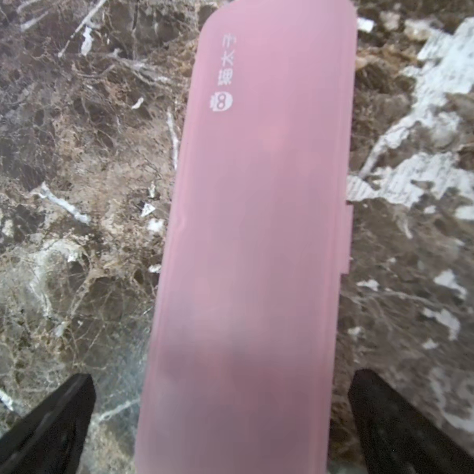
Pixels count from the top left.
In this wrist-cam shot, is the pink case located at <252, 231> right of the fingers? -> yep
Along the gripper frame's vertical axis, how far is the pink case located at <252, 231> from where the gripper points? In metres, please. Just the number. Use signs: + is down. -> -0.038
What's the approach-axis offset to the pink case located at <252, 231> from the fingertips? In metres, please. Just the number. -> 0.044
